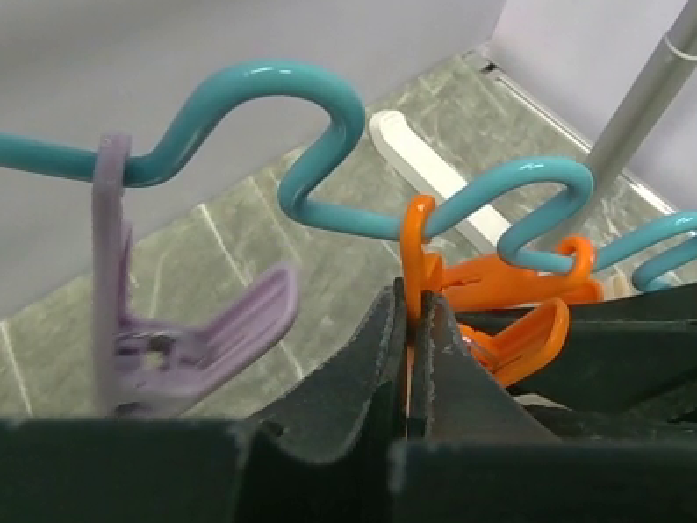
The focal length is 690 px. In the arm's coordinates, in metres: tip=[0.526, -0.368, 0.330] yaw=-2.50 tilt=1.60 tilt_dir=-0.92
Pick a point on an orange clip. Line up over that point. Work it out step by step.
Orange clip: at (529, 343)
Where the gripper would land: (419, 305)
Gap right in the image ~ 0.028 m
Gap up in the image ~ -0.001 m
Image right, in the arm's axes = (cos(yaw), sin(yaw)) = (cos(-2.50), sin(-2.50)) = (-0.801, -0.598)
Image up, in the arm's axes = (-sin(yaw), cos(yaw)) = (0.598, -0.801)
Move = gap right * image right + gap up * image up = 0.028 * (-0.801, -0.598) + (-0.001) * (0.598, -0.801) = (-0.023, -0.016) m
Goal = tip + move = (0.526, -0.368) + (-0.023, -0.016) = (0.503, -0.384) m
Distance to move = sqrt((-0.023)**2 + (-0.016)**2) = 0.028 m
Lined up before the move (within 0.02 m)? 0.028 >= 0.02, so no
